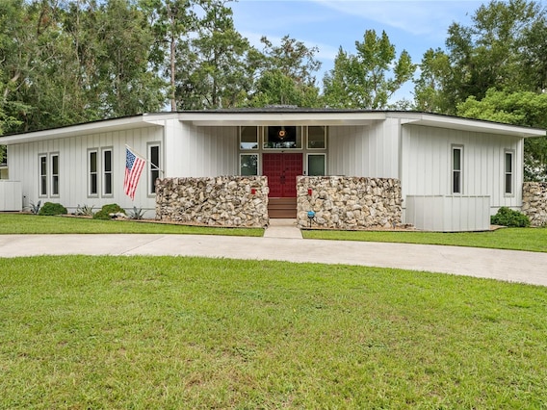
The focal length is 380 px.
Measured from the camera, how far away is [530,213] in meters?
13.8

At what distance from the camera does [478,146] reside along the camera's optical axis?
43.3 ft

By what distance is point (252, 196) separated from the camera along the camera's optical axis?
414 inches

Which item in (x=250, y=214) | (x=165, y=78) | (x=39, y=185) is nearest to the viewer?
(x=250, y=214)

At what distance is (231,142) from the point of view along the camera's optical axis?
1413 cm

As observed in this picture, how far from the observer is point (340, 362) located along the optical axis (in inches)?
99.7

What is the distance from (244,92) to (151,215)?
20.3 meters

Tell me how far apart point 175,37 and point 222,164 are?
20267 millimetres

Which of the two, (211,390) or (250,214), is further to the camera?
(250,214)

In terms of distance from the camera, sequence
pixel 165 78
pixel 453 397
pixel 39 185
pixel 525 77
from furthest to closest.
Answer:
pixel 165 78, pixel 525 77, pixel 39 185, pixel 453 397

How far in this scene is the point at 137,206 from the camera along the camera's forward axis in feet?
42.0

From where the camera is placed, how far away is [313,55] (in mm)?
35307

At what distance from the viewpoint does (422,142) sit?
12070mm

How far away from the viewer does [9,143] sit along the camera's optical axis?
15.8 m

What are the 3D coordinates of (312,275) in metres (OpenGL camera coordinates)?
(0.48, -0.88, -4.72)

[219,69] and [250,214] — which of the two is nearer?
[250,214]

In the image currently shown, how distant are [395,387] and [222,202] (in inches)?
346

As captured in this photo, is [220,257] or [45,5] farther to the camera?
[45,5]

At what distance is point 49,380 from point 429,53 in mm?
34051

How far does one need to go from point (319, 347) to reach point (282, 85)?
2843 centimetres

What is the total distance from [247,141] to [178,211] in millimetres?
4342

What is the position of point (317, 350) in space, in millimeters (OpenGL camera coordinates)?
(310, -1031, -2694)

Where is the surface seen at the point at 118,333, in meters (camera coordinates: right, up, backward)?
(-1.18, -0.98, -2.91)
